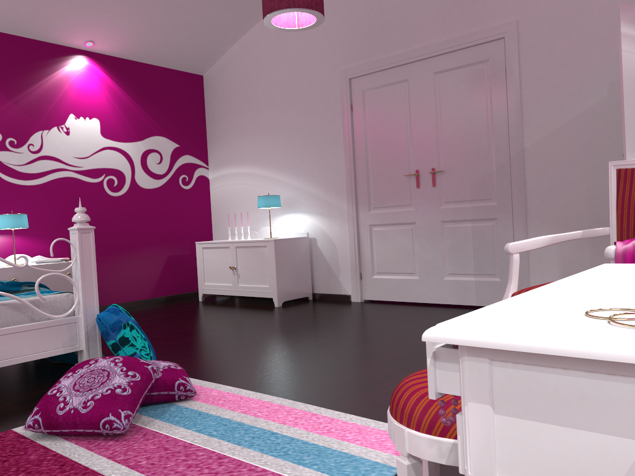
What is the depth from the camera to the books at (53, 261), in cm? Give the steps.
Edges: (31, 261), (69, 259)
Physical size parallel to the image plane ≈ 31.5 cm
Size in the image = √((69 − 31)² + (261 − 259)²) = 38 px
Focal length ≈ 550 px
Distance = focal length × physical size ÷ size in the image = 550 × 31.5 ÷ 38 = 455.9 cm
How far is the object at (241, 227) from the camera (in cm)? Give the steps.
Edges: (241, 212), (241, 239)
Physical size parallel to the image plane ≈ 27.8 cm
Size in the image = 239 − 212 = 27 px
Distance = focal length × physical size ÷ size in the image = 550 × 27.8 ÷ 27 = 566.3 cm
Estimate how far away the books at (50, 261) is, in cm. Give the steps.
Edges: (34, 262), (69, 259)
Physical size parallel to the image plane ≈ 29.3 cm
Size in the image = √((69 − 34)² + (262 − 259)²) = 35 px
Distance = focal length × physical size ÷ size in the image = 550 × 29.3 ÷ 35 = 460.4 cm
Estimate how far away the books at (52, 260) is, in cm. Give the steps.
Edges: (38, 261), (70, 259)
Physical size parallel to the image plane ≈ 26.3 cm
Size in the image = √((70 − 38)² + (261 − 259)²) = 32 px
Distance = focal length × physical size ÷ size in the image = 550 × 26.3 ÷ 32 = 452.0 cm
